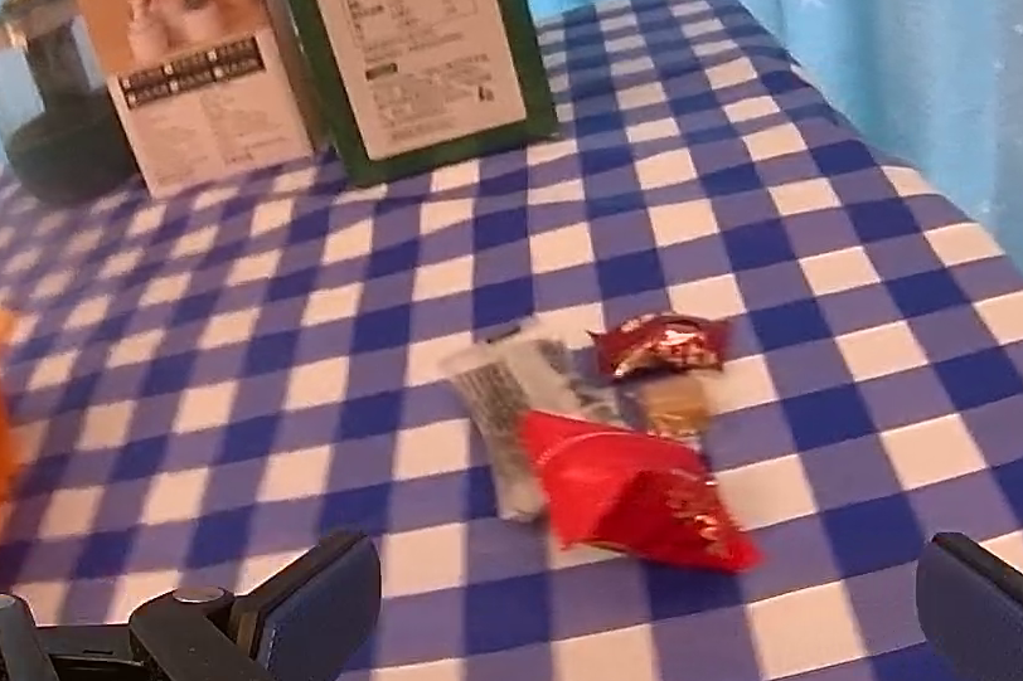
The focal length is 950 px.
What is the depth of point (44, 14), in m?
0.56
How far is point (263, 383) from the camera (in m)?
0.39
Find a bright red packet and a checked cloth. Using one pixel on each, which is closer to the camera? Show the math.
Bright red packet: pixel (640, 495), depth ≈ 25.9 cm
Checked cloth: pixel (221, 364), depth ≈ 40.8 cm
Compare the depths: 25.9 < 40.8
Answer: bright red packet
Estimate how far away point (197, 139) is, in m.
0.58
